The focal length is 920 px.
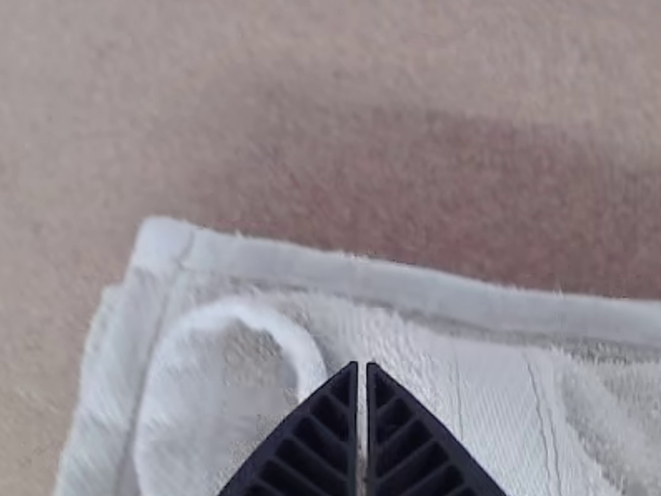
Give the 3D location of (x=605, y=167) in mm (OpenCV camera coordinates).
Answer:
(74, -22, 238)

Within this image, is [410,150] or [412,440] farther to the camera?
[410,150]

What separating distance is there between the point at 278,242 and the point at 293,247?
17mm

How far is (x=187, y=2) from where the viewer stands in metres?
0.263

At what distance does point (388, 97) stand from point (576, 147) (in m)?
0.053

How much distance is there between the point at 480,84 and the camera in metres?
0.246

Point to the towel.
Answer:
(462, 390)

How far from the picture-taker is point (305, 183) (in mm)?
249

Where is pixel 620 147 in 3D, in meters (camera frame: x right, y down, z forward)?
(0.078, -0.028, 0.238)

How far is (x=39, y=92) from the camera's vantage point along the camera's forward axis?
0.265 m

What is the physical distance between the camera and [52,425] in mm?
249

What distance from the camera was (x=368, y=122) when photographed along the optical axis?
0.816 feet

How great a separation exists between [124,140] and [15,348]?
0.226 ft

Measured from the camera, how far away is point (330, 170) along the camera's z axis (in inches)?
9.77

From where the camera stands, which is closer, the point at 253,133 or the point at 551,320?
the point at 551,320

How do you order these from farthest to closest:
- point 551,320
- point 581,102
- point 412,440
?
point 581,102 > point 551,320 > point 412,440

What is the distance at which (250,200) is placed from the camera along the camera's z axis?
250 millimetres

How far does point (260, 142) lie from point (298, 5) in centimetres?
4.2
